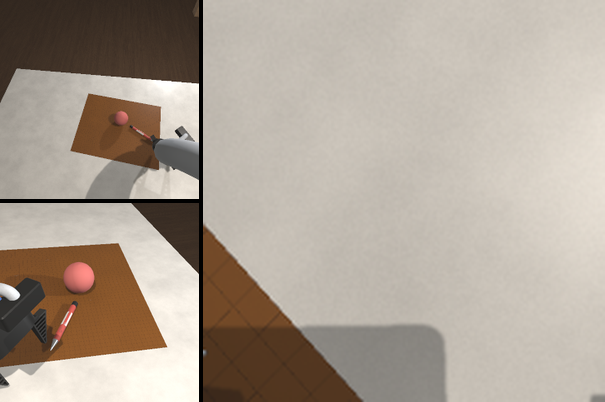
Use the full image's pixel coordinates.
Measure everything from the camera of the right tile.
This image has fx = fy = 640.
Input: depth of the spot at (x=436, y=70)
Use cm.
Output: Approx. 14.2 cm.
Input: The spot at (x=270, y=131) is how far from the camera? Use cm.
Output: Approx. 14.6 cm.
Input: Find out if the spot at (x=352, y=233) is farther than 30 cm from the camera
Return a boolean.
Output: False
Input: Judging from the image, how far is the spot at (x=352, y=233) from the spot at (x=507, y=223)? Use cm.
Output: Approx. 3.4 cm.
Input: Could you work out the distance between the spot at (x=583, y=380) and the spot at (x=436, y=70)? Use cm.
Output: Approx. 7.2 cm.
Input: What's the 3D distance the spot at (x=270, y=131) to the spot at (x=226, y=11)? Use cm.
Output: Approx. 3.2 cm.
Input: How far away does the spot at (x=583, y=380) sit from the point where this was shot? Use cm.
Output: Approx. 13.2 cm.
